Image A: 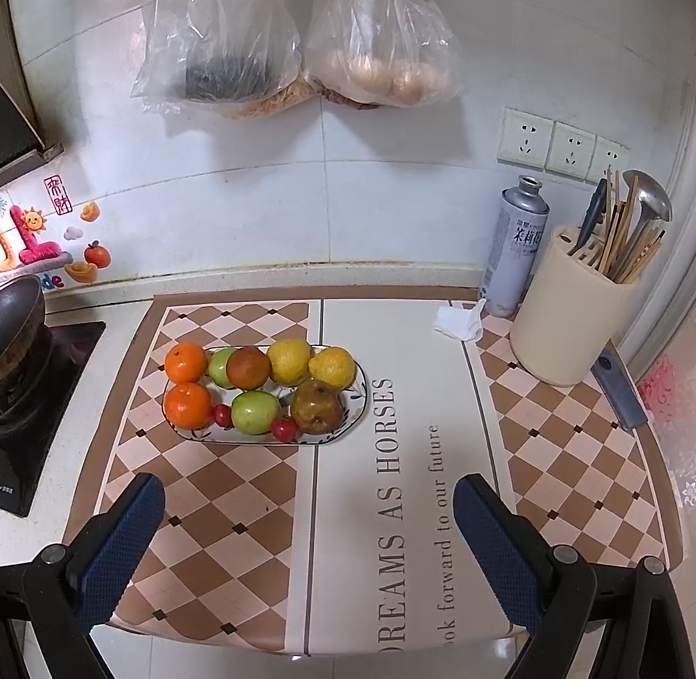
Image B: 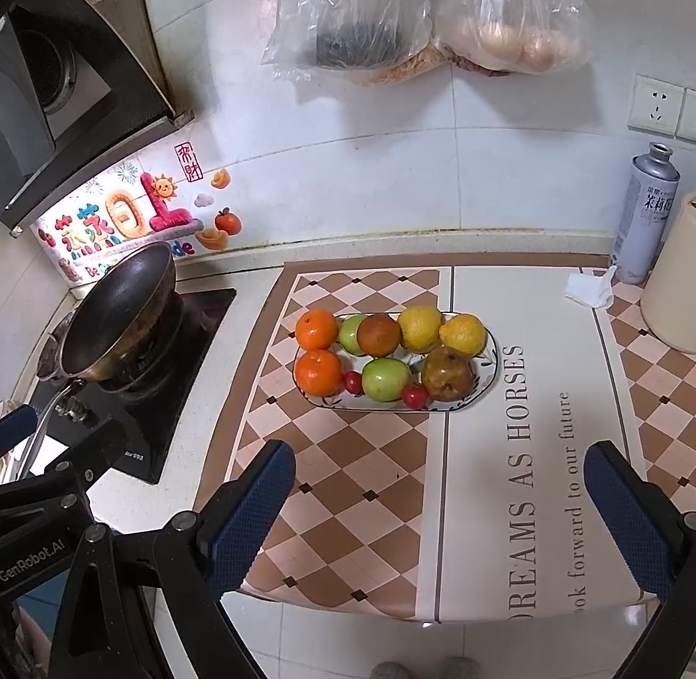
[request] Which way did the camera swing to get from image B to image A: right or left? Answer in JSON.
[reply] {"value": "right"}
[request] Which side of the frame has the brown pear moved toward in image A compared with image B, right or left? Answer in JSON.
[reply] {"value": "left"}
